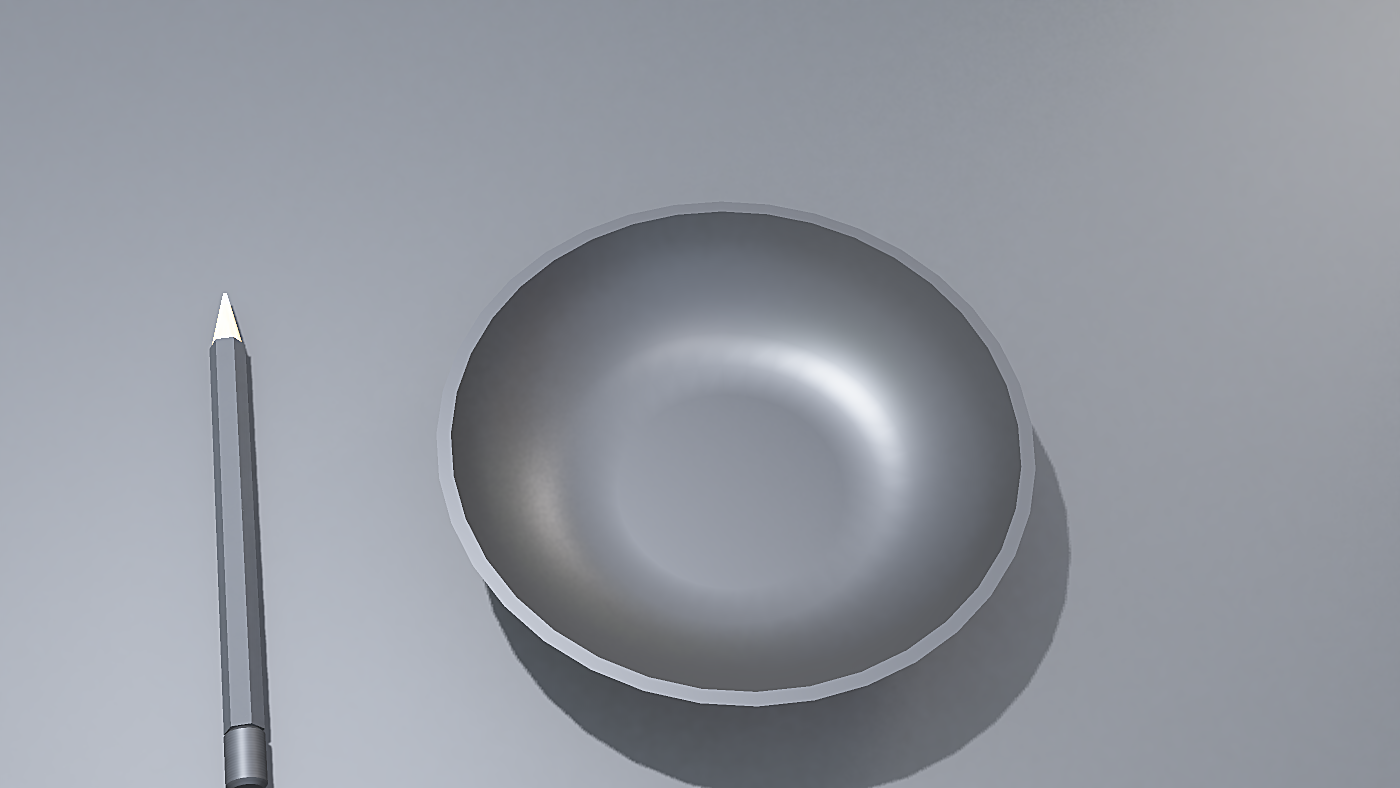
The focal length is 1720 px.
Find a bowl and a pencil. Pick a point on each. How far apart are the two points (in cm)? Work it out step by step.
Bowl: pixel (735, 453), depth ≈ 39.0 cm
Pencil: pixel (236, 560), depth ≈ 36.4 cm
Gap in the image plane ≈ 10.8 cm
Depth gap = 39.0 − 36.4 = 2.6 cm
Straight-line distance = √(gap in the image plane² + depth gap²) = √(10.8² + 2.6²) = 11.1 cm
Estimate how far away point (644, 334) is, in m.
0.40
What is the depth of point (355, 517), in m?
0.38
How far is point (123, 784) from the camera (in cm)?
34.3
